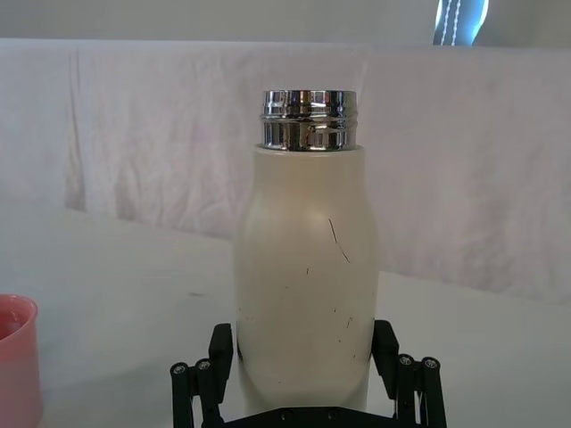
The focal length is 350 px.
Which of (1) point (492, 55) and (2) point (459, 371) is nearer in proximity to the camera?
(2) point (459, 371)

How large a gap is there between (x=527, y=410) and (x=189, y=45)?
63.4cm

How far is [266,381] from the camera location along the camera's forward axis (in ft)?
0.48

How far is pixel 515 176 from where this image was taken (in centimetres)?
47.1

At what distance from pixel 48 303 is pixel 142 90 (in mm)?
396

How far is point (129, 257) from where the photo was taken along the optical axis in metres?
0.50

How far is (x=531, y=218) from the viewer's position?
1.570 feet

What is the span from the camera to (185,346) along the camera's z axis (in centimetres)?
32.9

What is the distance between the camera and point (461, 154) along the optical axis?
0.48 meters

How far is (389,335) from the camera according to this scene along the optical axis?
15.9cm

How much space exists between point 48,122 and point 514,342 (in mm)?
859

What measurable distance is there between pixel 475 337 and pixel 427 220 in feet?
0.65

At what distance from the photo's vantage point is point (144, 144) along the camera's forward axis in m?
0.65

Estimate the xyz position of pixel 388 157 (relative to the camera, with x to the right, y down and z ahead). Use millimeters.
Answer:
(147, -91, 515)

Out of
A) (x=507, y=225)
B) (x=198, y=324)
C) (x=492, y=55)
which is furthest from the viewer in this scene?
(x=507, y=225)

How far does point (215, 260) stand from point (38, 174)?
520 millimetres

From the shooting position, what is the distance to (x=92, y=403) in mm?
262

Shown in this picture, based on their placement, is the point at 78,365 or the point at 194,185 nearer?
the point at 78,365

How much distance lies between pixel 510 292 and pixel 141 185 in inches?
25.78

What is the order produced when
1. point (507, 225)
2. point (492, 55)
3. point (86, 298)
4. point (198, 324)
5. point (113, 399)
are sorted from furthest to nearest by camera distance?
point (507, 225), point (492, 55), point (86, 298), point (198, 324), point (113, 399)

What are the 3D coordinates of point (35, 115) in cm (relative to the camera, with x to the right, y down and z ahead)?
(-51.6, -21.2, 70.8)

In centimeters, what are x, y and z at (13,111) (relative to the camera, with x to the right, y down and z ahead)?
(-57.2, -22.5, 72.5)

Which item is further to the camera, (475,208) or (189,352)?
(475,208)
